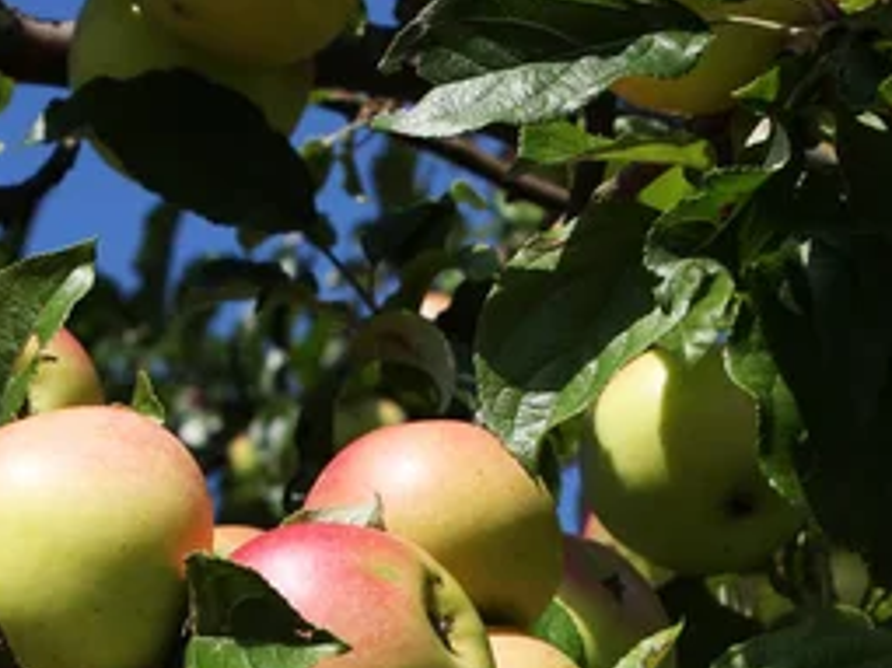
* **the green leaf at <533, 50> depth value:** 88.4 centimetres
